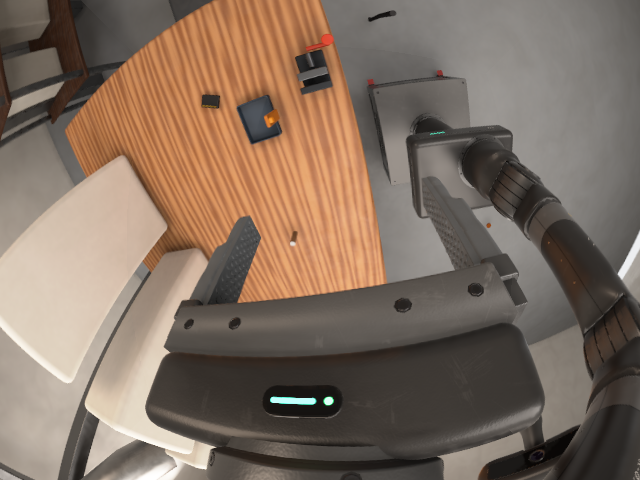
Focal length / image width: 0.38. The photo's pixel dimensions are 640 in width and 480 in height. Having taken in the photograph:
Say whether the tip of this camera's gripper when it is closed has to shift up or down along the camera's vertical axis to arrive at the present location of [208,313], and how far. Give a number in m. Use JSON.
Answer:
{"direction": "down", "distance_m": 0.045}

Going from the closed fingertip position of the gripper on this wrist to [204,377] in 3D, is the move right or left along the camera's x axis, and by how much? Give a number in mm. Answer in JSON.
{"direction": "left", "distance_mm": 42}

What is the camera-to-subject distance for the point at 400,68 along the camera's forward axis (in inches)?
42.03

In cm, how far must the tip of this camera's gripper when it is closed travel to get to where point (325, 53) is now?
47.9

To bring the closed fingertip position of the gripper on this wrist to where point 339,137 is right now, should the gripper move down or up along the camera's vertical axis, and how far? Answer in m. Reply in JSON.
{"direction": "up", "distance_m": 0.228}

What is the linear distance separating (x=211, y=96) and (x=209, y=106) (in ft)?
0.085

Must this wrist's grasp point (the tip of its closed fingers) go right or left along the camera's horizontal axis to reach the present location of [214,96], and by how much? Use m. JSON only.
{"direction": "left", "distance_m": 0.265}

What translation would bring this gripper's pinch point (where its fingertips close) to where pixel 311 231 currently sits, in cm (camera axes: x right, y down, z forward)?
(-3.5, -0.6, 58.7)

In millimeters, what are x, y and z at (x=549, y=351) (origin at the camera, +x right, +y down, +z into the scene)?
(4264, 2072, 2809)

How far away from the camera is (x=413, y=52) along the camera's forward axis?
3.271ft

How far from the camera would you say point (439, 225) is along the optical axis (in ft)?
0.375

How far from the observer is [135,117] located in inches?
20.26

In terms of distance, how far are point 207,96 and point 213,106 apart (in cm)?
3.2

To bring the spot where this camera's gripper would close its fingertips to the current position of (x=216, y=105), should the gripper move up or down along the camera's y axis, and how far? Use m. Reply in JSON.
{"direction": "up", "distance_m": 0.309}

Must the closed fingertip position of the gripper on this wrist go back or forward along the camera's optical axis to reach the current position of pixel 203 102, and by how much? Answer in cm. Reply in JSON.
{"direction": "forward", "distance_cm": 34.4}

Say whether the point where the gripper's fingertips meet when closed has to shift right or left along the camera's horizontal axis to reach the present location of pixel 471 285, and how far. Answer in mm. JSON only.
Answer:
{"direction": "right", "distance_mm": 31}

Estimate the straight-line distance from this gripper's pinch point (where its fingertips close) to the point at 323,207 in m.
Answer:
0.537

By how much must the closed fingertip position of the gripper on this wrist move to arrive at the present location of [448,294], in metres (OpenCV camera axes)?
(0.024, 0.034, -0.095)

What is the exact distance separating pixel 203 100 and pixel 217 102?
40 mm

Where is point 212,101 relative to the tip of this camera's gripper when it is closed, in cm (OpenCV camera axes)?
(-27.2, -31.9, 34.3)
